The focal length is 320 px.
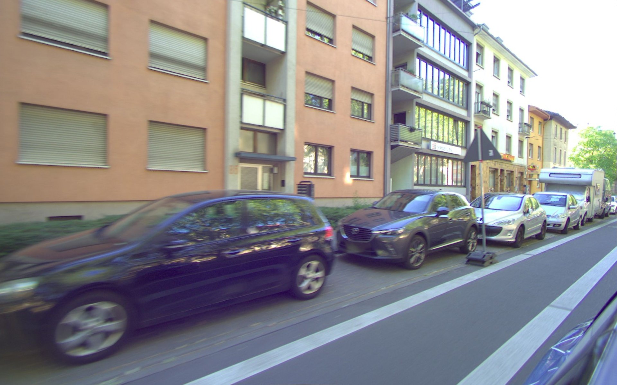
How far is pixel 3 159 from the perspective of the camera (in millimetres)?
7383

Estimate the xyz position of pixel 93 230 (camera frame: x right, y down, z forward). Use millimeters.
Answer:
(-2541, 490, 3855)

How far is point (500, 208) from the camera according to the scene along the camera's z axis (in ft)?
31.0

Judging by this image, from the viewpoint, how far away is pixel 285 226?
4.21m

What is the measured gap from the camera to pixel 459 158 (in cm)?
2282

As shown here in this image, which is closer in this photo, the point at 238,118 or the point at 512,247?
the point at 512,247

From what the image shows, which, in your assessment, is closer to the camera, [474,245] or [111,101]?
[474,245]

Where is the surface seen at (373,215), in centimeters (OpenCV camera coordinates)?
(139, 53, 644)

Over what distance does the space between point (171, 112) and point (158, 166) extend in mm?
1634

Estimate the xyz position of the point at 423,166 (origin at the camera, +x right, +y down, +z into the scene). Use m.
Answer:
(7.53, -1.33, 20.21)

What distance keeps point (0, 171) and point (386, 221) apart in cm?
872

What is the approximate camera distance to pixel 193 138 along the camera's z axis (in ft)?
34.1

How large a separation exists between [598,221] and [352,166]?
44.2ft

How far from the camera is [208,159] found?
1058cm

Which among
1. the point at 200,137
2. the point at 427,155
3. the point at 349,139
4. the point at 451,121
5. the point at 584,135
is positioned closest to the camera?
the point at 200,137

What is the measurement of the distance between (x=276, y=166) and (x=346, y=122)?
4467 millimetres

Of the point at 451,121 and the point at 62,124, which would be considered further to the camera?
the point at 451,121

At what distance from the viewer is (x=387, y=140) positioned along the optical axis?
16.8 m

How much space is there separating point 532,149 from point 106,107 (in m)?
40.1

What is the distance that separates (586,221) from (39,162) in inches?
880

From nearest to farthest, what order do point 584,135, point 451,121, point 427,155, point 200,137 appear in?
point 200,137 → point 427,155 → point 451,121 → point 584,135

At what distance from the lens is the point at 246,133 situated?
15.1 meters

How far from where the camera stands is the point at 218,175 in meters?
10.8
